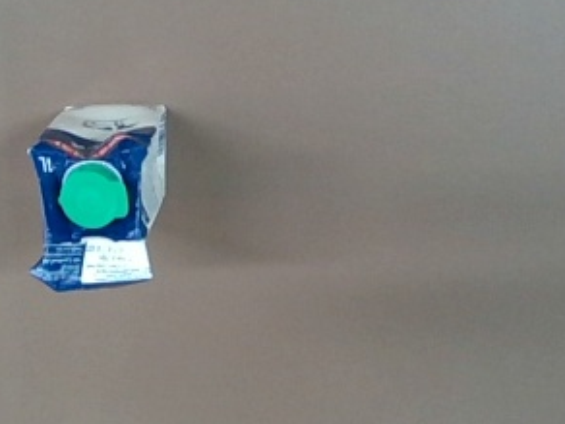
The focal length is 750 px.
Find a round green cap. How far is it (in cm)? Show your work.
Pixel: (91, 190)
Opposite edges: (62, 209), (123, 178)
Span in pixels = sqrt((123 - 62)**2 + (209 - 178)**2) = 68 px
True span ~ 3.5 cm
Depth = focal length * true span / span in pixels = 750 * 3.5 / 68 = 38.6 cm
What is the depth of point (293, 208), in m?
0.575
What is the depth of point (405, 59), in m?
0.550
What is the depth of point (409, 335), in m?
0.598
